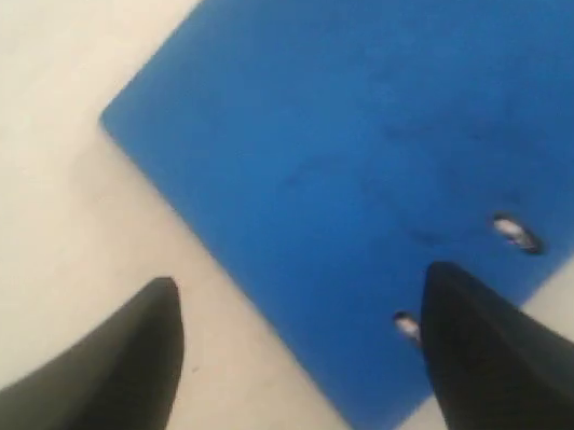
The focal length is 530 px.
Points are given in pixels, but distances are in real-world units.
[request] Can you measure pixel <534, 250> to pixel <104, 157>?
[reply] 6.5 inches
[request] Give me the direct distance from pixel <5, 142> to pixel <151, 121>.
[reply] 3.1 inches
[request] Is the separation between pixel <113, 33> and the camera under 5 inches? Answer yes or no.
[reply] No
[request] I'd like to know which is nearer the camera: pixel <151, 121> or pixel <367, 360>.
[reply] Pixel <367, 360>
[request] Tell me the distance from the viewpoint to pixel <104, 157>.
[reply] 8.8 inches
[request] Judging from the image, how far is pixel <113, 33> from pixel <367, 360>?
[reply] 6.9 inches
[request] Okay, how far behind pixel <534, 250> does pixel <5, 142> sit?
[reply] 3.3 inches
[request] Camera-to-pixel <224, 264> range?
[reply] 7.4 inches
